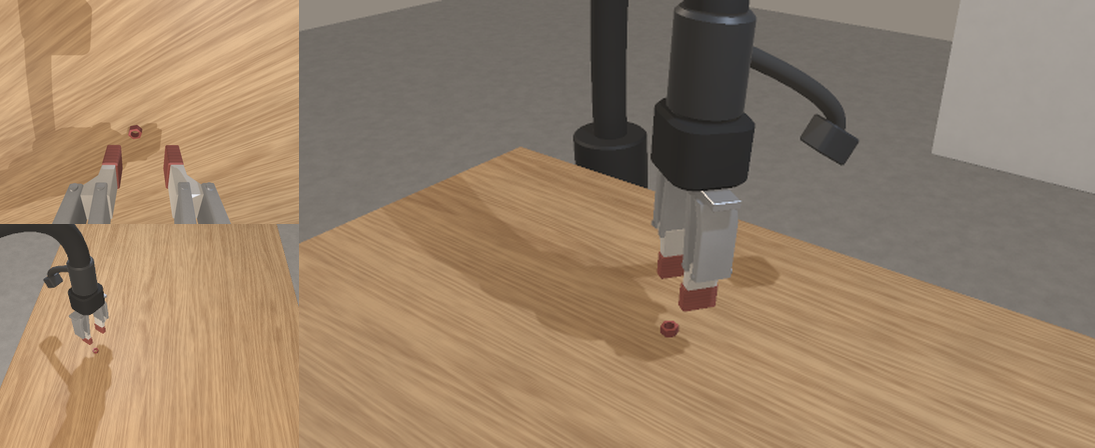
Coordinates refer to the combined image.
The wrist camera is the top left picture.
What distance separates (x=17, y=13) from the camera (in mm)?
121

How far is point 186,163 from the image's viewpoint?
8.27 inches

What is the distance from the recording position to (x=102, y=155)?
20.3 cm

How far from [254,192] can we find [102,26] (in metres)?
0.28

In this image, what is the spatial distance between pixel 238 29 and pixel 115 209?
0.29 m

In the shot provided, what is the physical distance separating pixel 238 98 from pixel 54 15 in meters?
0.17

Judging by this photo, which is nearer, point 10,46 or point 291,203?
point 10,46

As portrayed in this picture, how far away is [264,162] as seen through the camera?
20.9 cm

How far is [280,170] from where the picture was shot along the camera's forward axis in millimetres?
218

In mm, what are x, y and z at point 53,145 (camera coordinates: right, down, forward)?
(-109, 38, 193)

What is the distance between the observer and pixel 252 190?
0.24m

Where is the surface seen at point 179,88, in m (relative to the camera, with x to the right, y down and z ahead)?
(0.027, -0.021, 0.154)

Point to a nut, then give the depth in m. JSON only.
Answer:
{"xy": [135, 134], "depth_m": 0.181}

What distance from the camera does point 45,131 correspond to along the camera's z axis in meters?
0.18

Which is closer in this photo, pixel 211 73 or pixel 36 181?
pixel 211 73

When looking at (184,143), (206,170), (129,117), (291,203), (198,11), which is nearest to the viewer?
(198,11)

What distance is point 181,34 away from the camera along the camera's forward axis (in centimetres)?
12.9

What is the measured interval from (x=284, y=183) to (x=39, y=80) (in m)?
0.32
